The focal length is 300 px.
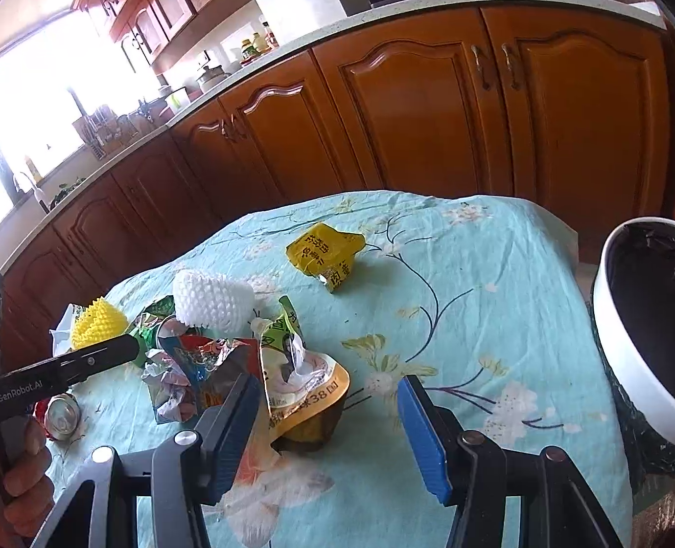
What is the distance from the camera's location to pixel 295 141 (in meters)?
0.944

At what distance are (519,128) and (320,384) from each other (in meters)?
0.729

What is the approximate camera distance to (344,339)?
232 millimetres

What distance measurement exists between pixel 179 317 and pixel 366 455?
199 millimetres

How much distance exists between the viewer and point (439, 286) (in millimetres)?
238

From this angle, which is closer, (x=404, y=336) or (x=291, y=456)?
(x=291, y=456)

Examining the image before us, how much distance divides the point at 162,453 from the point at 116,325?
1.321 feet

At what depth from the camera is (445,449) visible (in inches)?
2.67

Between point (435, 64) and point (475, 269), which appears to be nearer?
point (475, 269)

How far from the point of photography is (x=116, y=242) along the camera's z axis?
1091 mm

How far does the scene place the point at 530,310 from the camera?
187 mm

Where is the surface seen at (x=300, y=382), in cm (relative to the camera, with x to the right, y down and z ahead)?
(-2.2, 6.5, 17.3)

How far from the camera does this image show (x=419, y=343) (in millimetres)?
205

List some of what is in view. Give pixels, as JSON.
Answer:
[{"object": "white-rimmed bin", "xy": [632, 358]}]

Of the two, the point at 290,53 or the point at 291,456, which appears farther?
the point at 290,53

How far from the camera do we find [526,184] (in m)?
0.648

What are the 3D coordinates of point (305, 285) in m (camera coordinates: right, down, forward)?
(-0.032, 0.012, 0.303)

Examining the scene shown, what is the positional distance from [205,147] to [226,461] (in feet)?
4.539
